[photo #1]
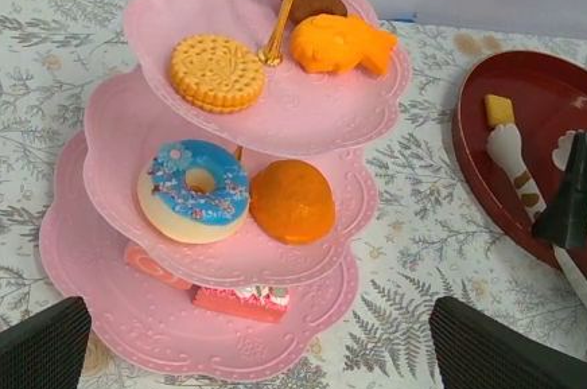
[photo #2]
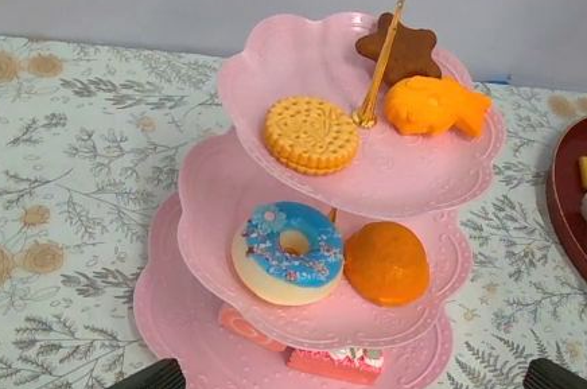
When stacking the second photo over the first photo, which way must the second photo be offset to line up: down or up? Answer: up
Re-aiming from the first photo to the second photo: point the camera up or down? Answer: up
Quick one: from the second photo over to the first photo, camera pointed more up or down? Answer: down
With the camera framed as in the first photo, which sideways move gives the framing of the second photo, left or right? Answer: left
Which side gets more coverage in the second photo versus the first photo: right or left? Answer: left
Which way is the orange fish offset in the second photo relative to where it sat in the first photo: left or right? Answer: right
